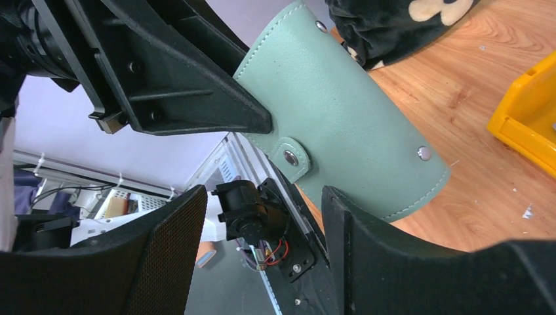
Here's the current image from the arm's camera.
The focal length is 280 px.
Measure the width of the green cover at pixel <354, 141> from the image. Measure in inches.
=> 2.5 in
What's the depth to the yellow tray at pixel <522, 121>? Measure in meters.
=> 0.325 m
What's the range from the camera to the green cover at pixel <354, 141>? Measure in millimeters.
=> 124 mm
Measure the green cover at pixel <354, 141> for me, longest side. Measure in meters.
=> 0.103 m
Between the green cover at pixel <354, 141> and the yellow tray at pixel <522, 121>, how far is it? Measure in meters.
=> 0.325 m
